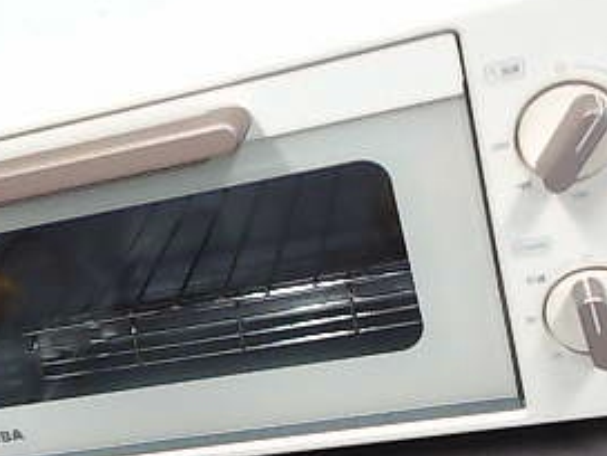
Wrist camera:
I want to know how far the surface at column 25, row 356 is from the camera. (in mm) No need to be exact. Return JSON.
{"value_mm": 455}
Do you think the surface at column 380, row 354 or the surface at column 585, row 25 is closer to the camera? Return JSON.
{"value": "surface at column 585, row 25"}
How far off is the surface at column 427, row 423 from whoever took this picture? (in mm) No need to be exact. Return JSON.
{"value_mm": 446}
Could you check if the surface at column 237, row 83 is closer to the camera than 160 mm? Return JSON.
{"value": false}
I want to know how far the surface at column 237, row 83 is from the surface at column 400, row 108. (in mm) No need to be exact. Return JSON.
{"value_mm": 62}
How far does the surface at column 119, row 217 lie from the point of view of this shot? (in mm) No need to be exact. Return JSON.
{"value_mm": 414}
